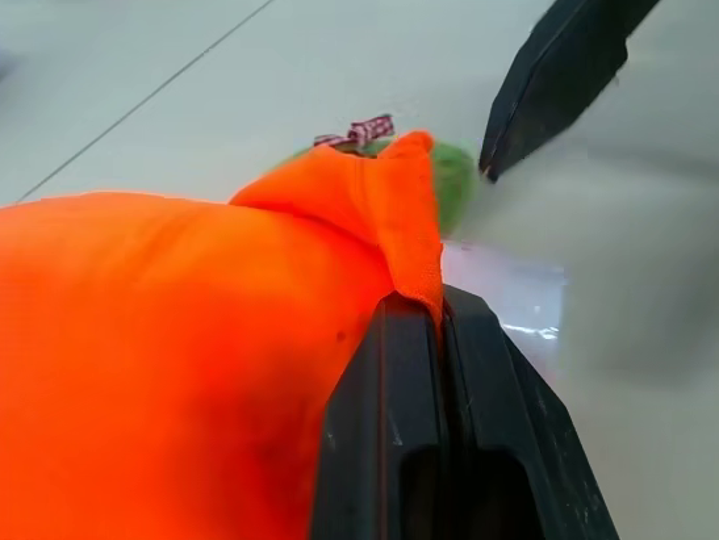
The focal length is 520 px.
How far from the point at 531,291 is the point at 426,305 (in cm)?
7.5

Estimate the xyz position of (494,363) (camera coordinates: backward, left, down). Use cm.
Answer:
(-6.9, -1.8, 1.3)

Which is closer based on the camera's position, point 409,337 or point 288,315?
point 409,337

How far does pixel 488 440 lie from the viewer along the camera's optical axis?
0.060 m

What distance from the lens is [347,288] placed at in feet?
0.347

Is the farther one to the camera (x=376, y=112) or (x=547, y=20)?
(x=376, y=112)

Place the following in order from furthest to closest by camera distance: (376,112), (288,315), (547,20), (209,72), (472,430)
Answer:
(209,72) → (376,112) → (547,20) → (288,315) → (472,430)

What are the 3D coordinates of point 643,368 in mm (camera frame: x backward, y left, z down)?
(-125, -70, 24)

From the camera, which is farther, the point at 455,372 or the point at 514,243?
the point at 514,243

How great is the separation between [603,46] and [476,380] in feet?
0.354

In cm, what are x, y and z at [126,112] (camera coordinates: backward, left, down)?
(-28.4, 12.7, -8.6)

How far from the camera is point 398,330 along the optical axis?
0.074 metres

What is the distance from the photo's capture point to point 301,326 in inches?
4.08

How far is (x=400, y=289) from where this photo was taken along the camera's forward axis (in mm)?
83

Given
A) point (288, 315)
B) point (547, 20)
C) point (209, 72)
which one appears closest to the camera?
point (288, 315)

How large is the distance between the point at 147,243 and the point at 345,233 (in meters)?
0.049

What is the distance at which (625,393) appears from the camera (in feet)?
0.399

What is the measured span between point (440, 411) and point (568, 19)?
11.1 cm

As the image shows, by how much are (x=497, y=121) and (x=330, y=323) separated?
7.1 centimetres

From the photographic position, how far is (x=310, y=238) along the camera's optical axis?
0.115 m

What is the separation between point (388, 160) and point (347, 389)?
0.056m

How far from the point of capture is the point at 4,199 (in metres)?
0.254

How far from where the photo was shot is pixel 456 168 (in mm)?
160
